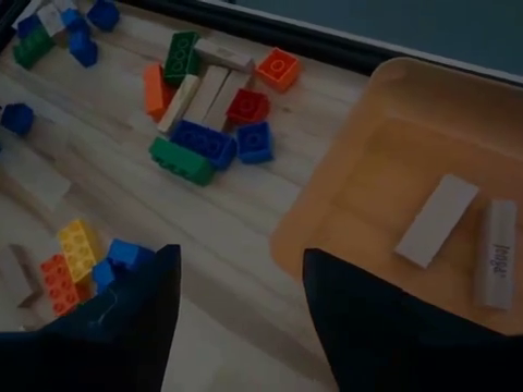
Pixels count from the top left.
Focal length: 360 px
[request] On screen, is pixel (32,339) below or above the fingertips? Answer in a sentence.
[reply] Pixel (32,339) appears below the fingertips in the camera image.
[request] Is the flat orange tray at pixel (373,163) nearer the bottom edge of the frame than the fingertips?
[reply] Nope.
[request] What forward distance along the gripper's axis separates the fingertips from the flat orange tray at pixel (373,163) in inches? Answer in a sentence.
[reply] In the gripper's forward direction, the gap from the tips to the flat orange tray at pixel (373,163) measures 8 inches.
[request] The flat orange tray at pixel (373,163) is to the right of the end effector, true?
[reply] Yep
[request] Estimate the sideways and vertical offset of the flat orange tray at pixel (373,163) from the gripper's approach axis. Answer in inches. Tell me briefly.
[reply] Go 5 inches to the right and 1 inch down.
